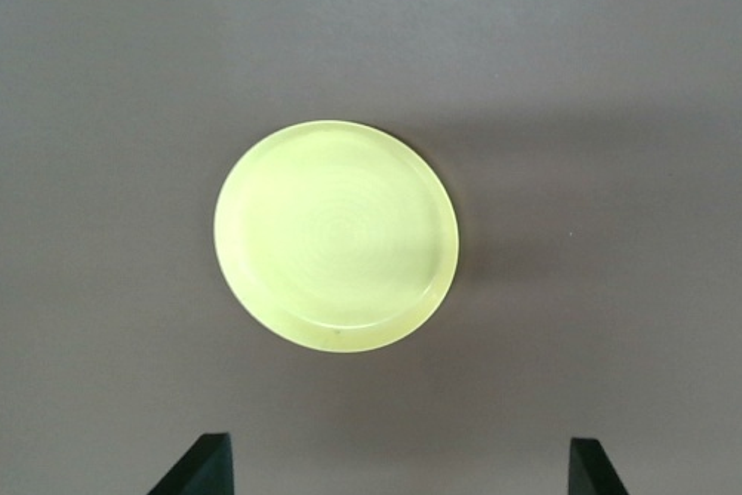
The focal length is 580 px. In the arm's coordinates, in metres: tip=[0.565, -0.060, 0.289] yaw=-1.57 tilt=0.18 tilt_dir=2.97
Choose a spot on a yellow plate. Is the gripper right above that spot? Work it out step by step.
Yellow plate: at (336, 234)
Spot straight below the gripper: (436, 209)
Error right in the picture ≈ -0.080 m
Error up in the picture ≈ -0.022 m
Picture right, in the arm's axes = (cos(yaw), sin(yaw)) = (cos(-1.57), sin(-1.57)) = (0.001, -1.000)
Picture up, in the arm's axes = (-sin(yaw), cos(yaw)) = (1.000, 0.001)
Move = error right × picture right + error up × picture up = -0.080 × (0.001, -1.000) + (-0.022) × (1.000, 0.001) = (-0.022, 0.080) m
Target = tip + move = (0.565, -0.060) + (-0.022, 0.080) = (0.543, 0.020) m
Length of the move = √((-0.022)² + 0.080²) = 0.083 m
Lined up (within 0.02 m)? 0.083 ≥ 0.02, so no
